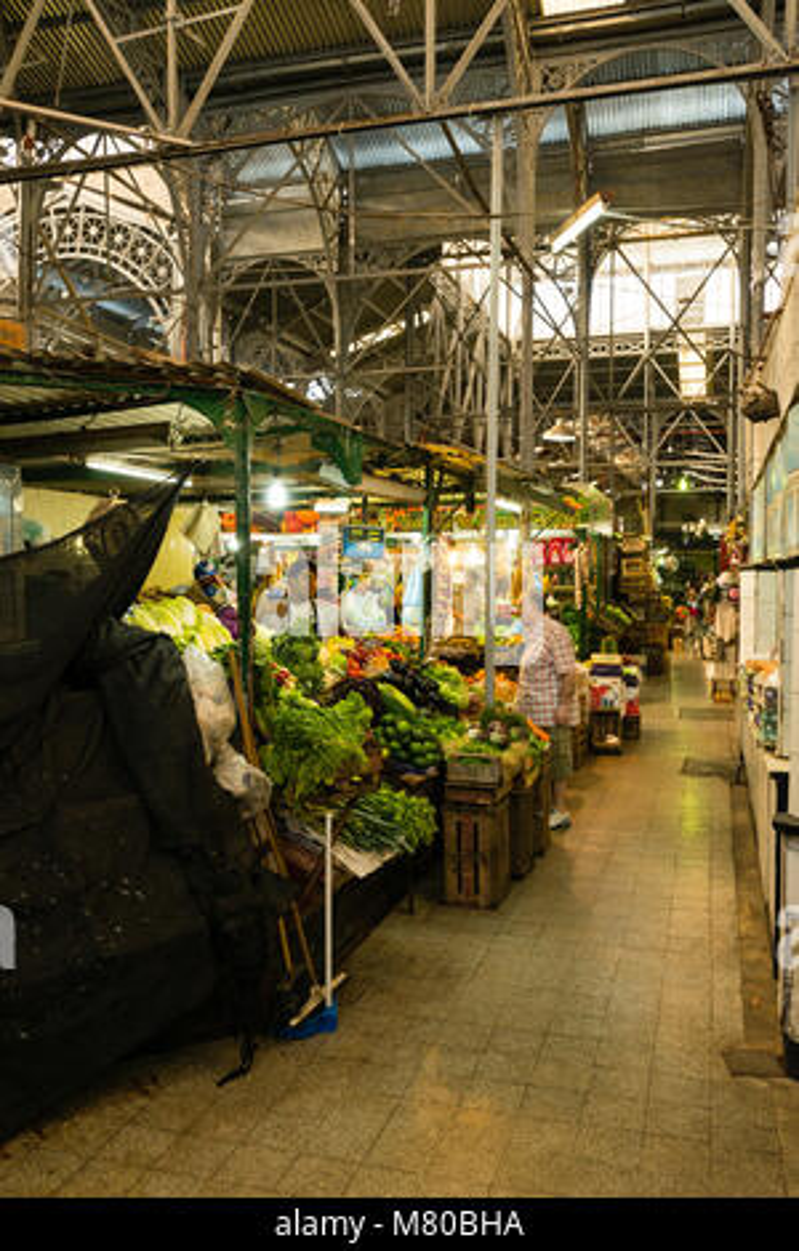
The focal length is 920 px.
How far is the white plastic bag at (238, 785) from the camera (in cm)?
453.9
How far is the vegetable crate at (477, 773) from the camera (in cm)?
642.2
